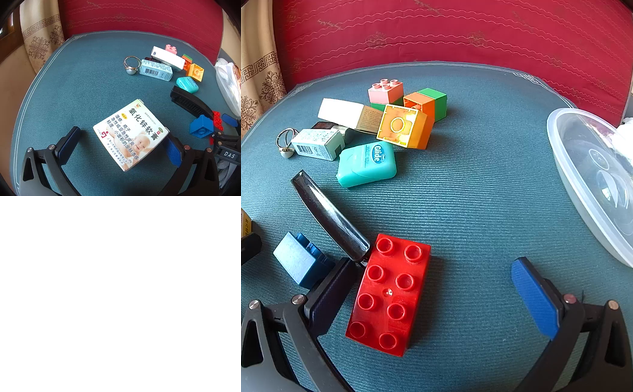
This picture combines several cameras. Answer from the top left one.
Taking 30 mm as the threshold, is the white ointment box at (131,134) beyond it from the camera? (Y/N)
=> Y
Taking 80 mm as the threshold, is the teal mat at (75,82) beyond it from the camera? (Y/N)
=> Y
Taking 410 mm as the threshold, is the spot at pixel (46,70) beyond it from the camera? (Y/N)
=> N
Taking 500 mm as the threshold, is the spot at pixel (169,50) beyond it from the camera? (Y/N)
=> N
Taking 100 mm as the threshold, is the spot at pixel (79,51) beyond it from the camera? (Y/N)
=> Y
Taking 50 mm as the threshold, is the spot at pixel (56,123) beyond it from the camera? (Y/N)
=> Y
